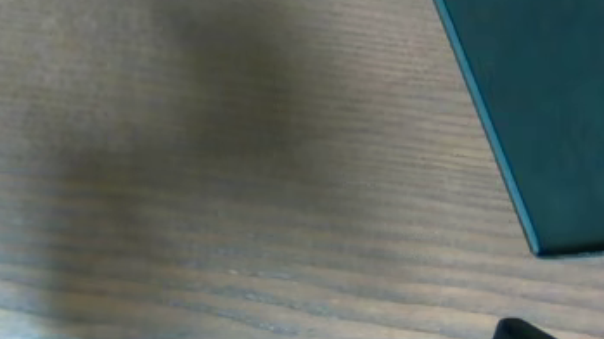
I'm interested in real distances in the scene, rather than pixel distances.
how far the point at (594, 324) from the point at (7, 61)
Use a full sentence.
From the point at (594, 324) to the point at (7, 61) it is 26.3 centimeters.
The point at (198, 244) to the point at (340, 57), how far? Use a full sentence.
The straight-line distance between the point at (198, 244) and the point at (340, 57) is 10.1 centimeters.
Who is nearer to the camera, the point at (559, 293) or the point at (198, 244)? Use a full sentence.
The point at (559, 293) and the point at (198, 244) differ in depth, and the closer of them is the point at (198, 244).
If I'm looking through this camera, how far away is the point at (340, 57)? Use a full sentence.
As far as I can tell, the point at (340, 57) is 24.7 centimeters from the camera.
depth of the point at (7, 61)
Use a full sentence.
Seen from the camera, the point at (7, 61) lies at a depth of 20.9 centimeters.
